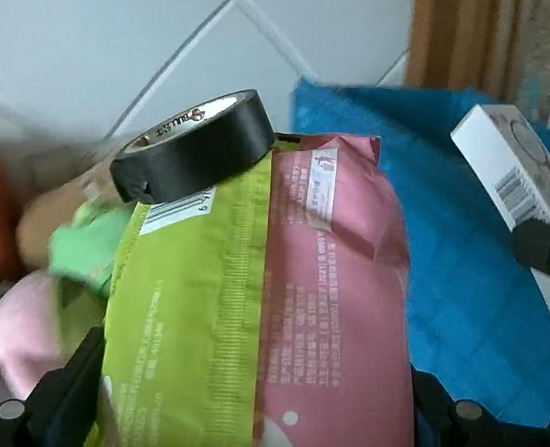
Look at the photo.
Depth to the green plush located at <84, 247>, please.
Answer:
40.4 centimeters
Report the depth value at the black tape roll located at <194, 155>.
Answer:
10.8 centimeters
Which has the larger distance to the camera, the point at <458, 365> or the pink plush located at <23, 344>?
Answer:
the pink plush located at <23, 344>
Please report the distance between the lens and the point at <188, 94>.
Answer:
67.6 centimeters
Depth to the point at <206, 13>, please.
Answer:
60.7 centimeters
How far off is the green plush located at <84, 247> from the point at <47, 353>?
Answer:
13.7 centimeters
